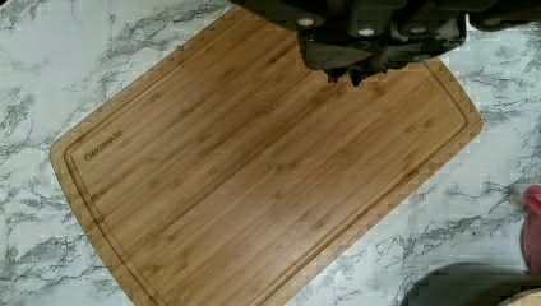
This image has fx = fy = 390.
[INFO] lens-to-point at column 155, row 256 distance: 0.41 meters
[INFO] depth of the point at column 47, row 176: 0.44 meters
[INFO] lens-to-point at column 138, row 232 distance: 0.42 meters
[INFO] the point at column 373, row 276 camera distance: 0.41 meters
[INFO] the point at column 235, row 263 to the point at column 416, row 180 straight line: 0.21 meters
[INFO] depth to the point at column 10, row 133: 0.46 meters
